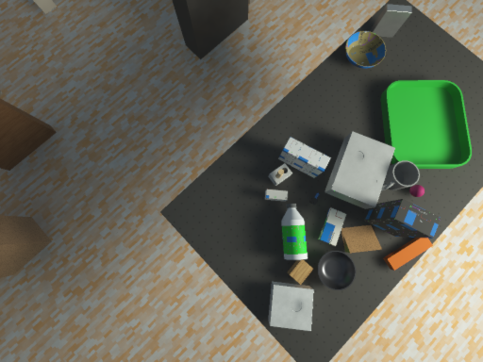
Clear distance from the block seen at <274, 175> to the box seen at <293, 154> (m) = 0.014
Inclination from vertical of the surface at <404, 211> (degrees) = 89
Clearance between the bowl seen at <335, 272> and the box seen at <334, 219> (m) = 0.017
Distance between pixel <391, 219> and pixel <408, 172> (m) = 0.237
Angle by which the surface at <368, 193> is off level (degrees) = 0
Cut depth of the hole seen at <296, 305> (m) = 0.004
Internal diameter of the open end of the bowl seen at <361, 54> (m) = 0.134
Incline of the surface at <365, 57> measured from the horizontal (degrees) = 0
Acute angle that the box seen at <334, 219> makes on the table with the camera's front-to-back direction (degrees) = 23
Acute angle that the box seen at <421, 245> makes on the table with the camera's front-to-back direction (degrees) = 60
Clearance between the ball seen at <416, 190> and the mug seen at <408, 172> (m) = 0.019
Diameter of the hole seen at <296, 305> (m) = 0.034
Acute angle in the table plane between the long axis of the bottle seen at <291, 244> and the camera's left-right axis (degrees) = 87
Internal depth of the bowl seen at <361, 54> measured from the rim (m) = 0.039
